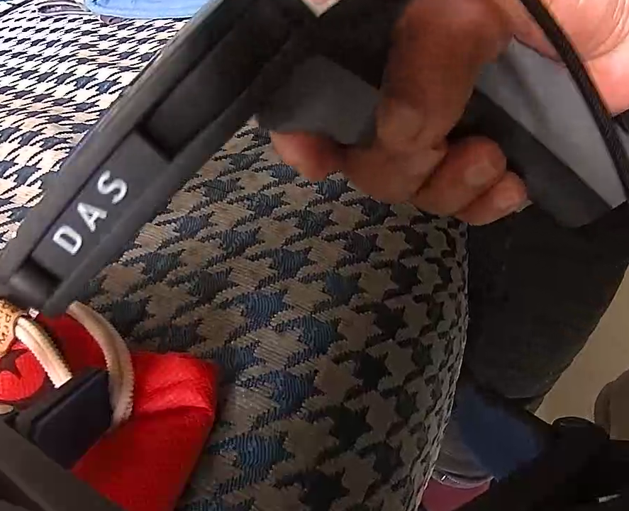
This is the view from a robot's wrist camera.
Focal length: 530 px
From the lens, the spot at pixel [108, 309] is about 0.190 m away.
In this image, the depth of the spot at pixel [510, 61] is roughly 0.133 m.
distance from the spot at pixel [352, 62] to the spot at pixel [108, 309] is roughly 0.128 m
